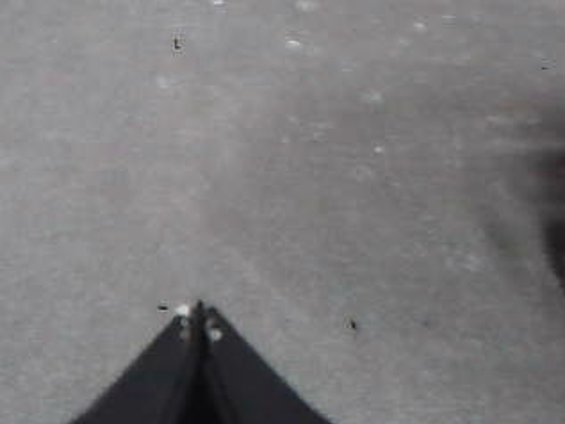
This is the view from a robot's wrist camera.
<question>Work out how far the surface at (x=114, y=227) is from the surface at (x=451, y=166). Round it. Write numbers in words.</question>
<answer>seventeen centimetres</answer>
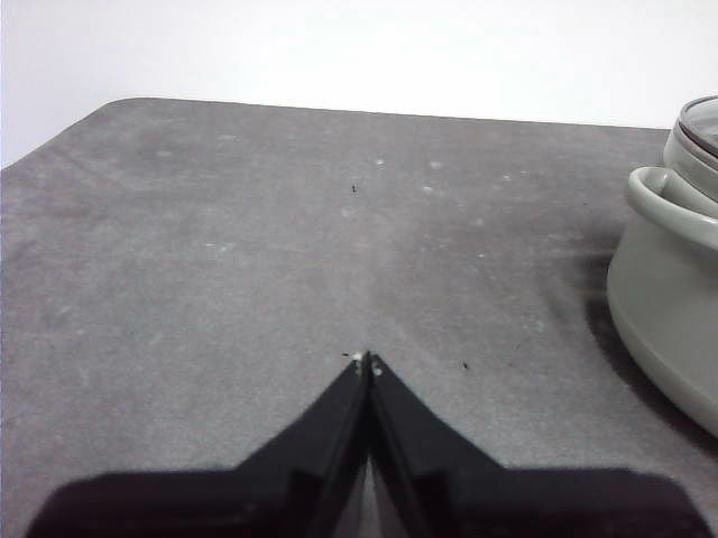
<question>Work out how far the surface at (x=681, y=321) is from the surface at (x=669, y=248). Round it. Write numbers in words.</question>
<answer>four centimetres</answer>
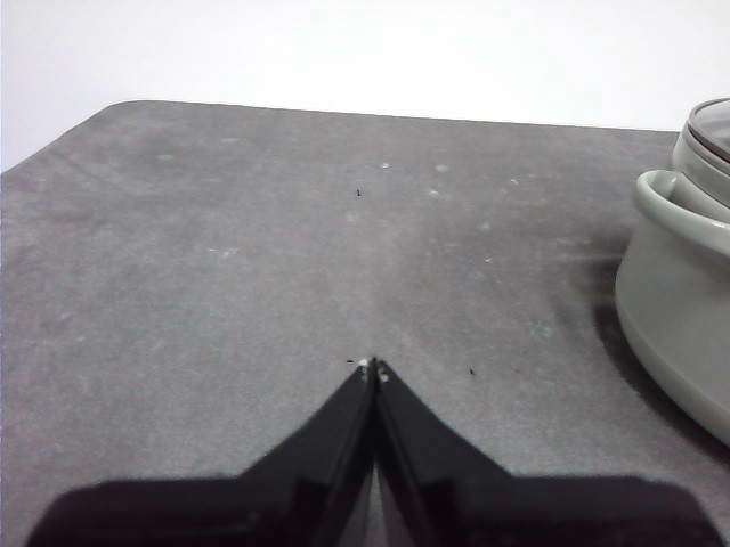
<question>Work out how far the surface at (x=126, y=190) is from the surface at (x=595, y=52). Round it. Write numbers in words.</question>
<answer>sixty-one centimetres</answer>
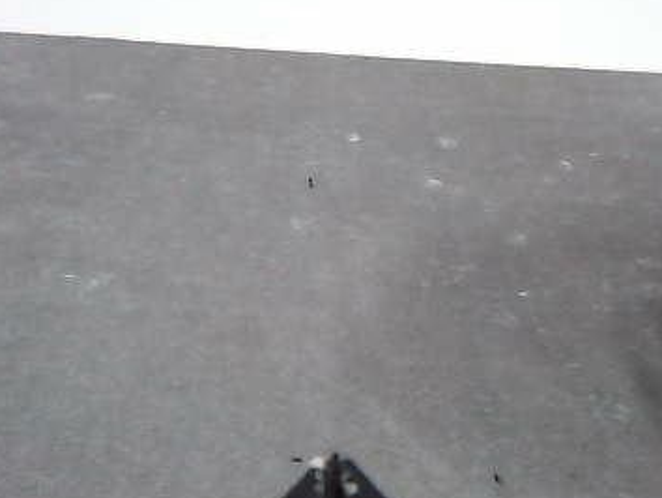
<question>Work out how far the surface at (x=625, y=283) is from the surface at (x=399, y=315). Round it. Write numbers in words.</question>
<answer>twelve centimetres</answer>
